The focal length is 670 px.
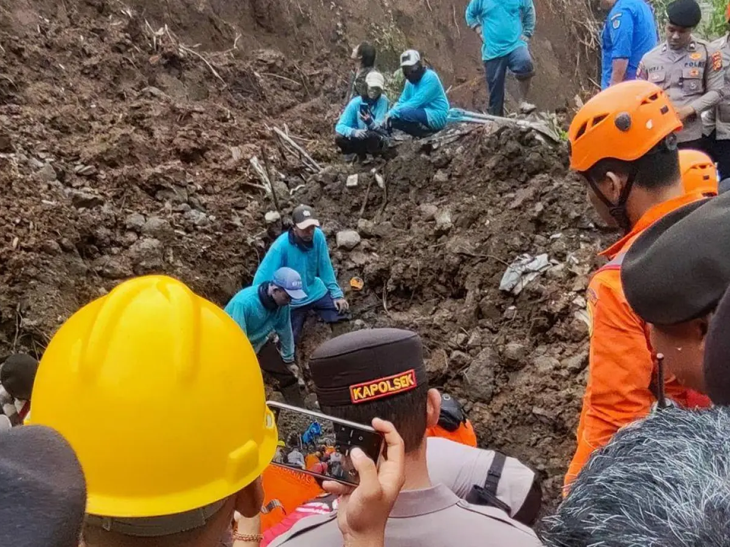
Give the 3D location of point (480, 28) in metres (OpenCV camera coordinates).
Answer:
(1.43, -3.04, 8.25)

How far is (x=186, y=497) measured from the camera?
1466mm

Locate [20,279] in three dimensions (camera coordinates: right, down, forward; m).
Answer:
(-2.74, 0.05, 5.43)

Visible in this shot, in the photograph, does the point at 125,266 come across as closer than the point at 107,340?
No

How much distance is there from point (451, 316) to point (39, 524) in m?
5.35

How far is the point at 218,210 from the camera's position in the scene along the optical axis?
24.2ft

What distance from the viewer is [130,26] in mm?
9006

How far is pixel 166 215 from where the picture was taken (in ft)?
22.5

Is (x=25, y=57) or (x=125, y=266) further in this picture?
(x=25, y=57)

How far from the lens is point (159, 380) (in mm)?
1453

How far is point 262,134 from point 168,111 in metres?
1.23

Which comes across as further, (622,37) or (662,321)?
(622,37)

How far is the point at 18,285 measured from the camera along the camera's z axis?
5.40 metres

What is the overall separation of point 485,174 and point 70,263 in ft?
13.2

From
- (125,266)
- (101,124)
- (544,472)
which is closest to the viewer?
(544,472)

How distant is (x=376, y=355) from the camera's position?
6.20 ft

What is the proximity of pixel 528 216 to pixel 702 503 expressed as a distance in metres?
5.58

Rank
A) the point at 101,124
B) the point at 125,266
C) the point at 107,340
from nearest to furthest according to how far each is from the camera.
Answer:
the point at 107,340 → the point at 125,266 → the point at 101,124

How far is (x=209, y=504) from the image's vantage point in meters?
1.48

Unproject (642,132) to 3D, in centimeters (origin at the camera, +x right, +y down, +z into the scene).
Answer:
(98, -50, 233)

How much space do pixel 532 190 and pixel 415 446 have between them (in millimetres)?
4894

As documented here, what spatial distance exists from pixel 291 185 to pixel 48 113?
2.75 meters

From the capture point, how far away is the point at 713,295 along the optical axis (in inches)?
57.7
